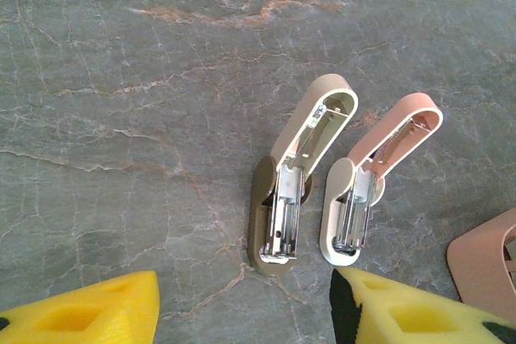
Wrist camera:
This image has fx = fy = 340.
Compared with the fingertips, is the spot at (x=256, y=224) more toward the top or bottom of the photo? top
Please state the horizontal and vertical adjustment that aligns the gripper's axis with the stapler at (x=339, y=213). 60 millimeters to the right, then 49 millimeters down
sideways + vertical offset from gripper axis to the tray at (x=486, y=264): 161 millimeters to the right, then 85 millimeters down
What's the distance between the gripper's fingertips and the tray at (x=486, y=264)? 209 millimeters
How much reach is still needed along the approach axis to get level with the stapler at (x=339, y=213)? 108 millimeters
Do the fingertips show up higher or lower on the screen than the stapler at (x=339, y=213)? lower
